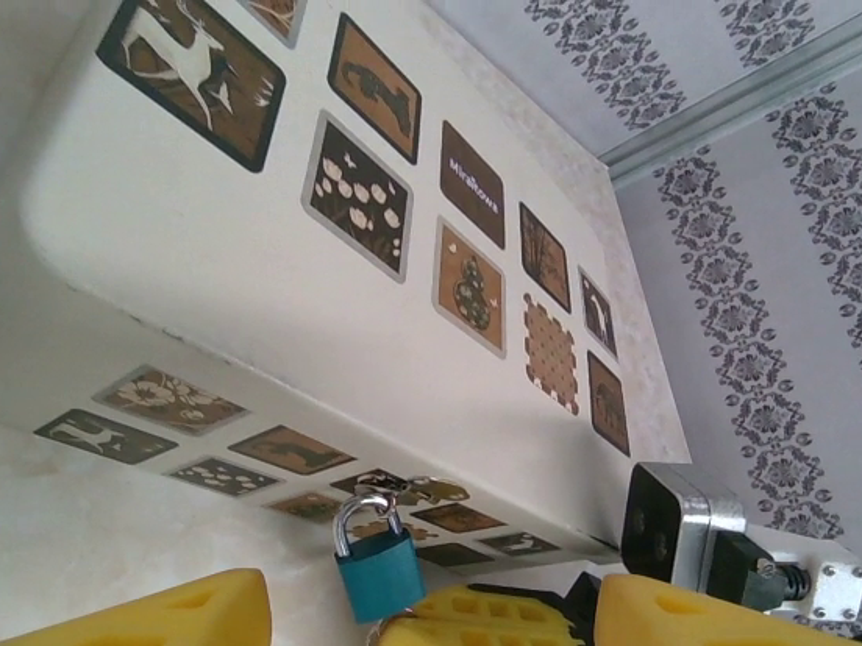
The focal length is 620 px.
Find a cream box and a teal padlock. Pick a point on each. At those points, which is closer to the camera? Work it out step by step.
Cream box: pixel (206, 234), depth ~ 12.6 cm
Teal padlock: pixel (378, 573), depth ~ 18.8 cm
Depths: 12.6 < 18.8
Closer to the camera: cream box
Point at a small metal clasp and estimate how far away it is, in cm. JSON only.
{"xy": [394, 489], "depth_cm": 18.5}
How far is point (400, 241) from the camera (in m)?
0.179
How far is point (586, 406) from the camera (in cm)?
24.9
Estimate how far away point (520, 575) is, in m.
0.325
